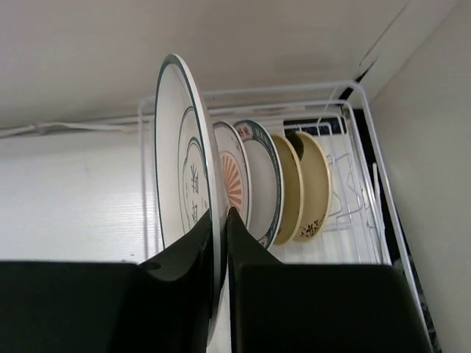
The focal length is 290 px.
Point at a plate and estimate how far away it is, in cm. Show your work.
Location: (263, 159)
Endpoints: (254, 121), (271, 243)
Apparent size = √((271 − 254)² + (243 − 121)²) = 123 px
Real size ≈ 14.5 cm
Depth = focal length × real size / apparent size = 290 × 14.5 / 123 = 34.2 cm
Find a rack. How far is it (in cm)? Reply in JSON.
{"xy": [352, 238], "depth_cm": 46.0}
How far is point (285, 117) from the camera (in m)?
0.511
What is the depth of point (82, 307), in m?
0.030
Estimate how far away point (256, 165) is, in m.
0.356
